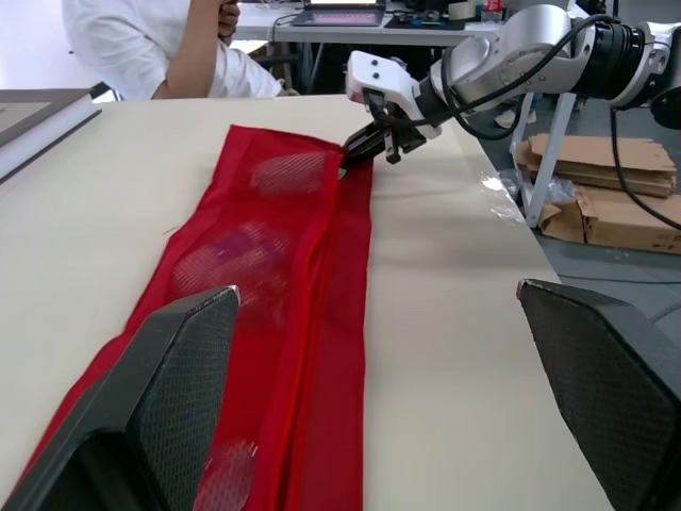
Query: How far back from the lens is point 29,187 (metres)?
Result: about 0.467 m
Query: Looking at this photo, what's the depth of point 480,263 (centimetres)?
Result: about 34.7 cm
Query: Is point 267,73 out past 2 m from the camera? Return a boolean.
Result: false
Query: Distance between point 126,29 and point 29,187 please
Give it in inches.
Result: about 22.6 in
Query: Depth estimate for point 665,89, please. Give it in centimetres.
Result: about 32.4 cm
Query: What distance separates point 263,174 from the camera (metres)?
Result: about 0.427 m
